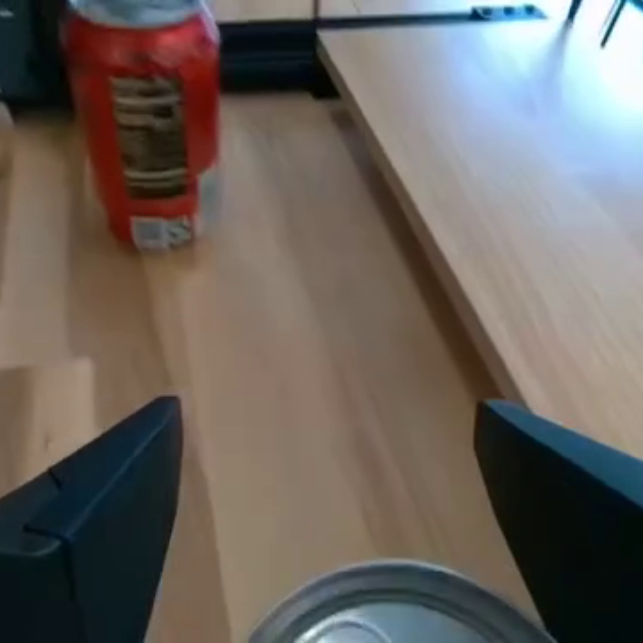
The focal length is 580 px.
Give the two-axis move, ignoring depth, that centers the gripper on the can @ 393,606.
1: left 3 cm / up 11 cm 2: right 3 cm / up 11 cm 3: left 3 cm / down 11 cm 4: right 3 cm / down 11 cm
4
How far should the end effector advance along its axis to be level with the can @ 393,606?
1: 6 cm 2: 4 cm
1
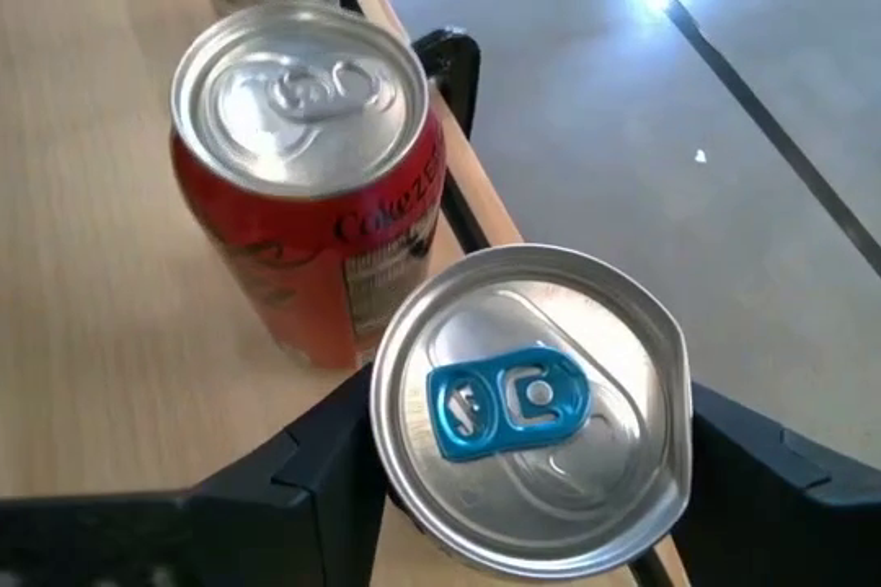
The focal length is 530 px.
Give the two-axis move, ignoring depth, that centers the gripper on the red can @ 309,180.
1: left 5 cm / up 4 cm 2: left 5 cm / down 4 cm 3: right 5 cm / down 4 cm 4: right 5 cm / up 4 cm
1
